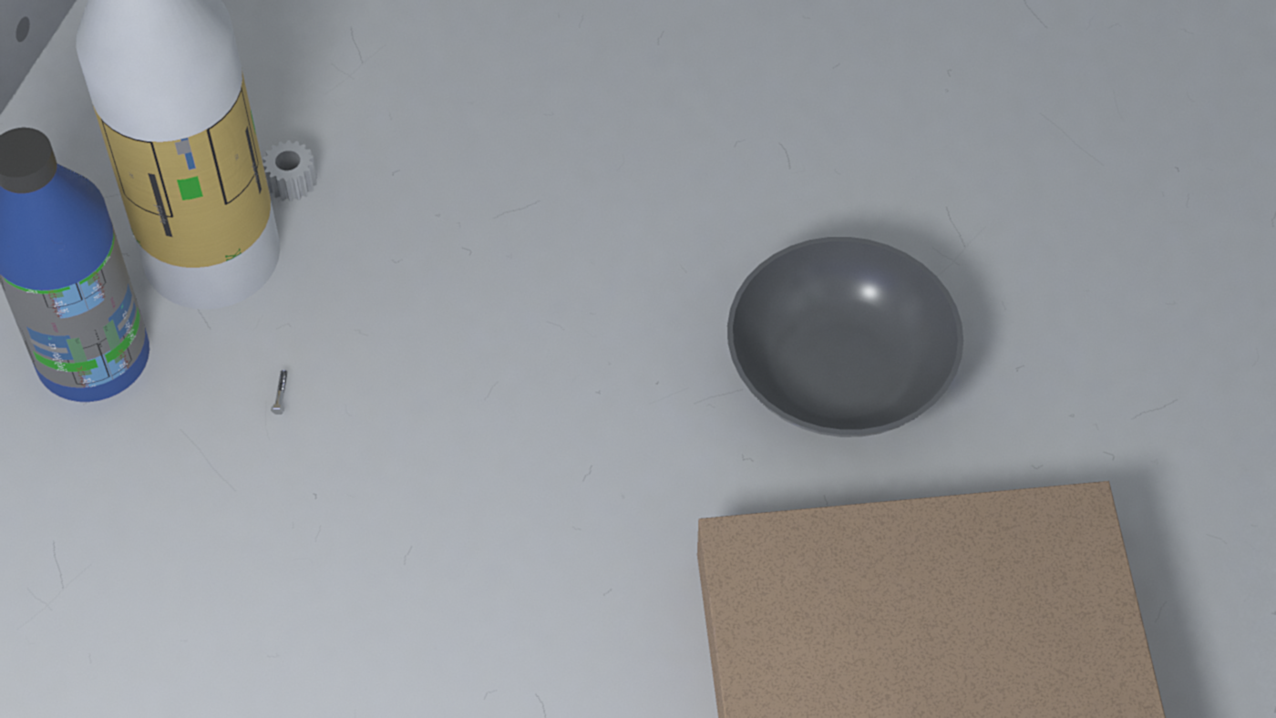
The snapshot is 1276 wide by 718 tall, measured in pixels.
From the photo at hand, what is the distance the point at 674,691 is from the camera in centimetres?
119.5

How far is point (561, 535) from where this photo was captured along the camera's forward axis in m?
1.24

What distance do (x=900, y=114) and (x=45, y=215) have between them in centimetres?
49.6

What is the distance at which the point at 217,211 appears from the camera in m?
1.25

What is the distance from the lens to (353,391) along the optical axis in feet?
4.23

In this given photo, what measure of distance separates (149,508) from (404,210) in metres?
0.23

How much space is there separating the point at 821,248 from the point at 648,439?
0.463 feet

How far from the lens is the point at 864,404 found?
127.9 cm

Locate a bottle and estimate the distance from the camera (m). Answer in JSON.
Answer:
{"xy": [66, 274], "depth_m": 1.188}

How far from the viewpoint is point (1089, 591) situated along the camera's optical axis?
1178mm

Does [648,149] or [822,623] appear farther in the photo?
[648,149]

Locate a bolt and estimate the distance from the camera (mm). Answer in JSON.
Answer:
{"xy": [280, 394], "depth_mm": 1281}

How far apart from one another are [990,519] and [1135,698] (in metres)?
0.11

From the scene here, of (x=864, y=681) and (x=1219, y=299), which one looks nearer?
(x=864, y=681)

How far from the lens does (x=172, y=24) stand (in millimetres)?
1144

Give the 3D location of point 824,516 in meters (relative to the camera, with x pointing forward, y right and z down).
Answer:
(1.201, 0.093, 0.078)

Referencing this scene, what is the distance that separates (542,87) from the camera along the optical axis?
139.8 cm

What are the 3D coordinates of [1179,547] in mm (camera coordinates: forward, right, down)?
(1237, 278, 97)
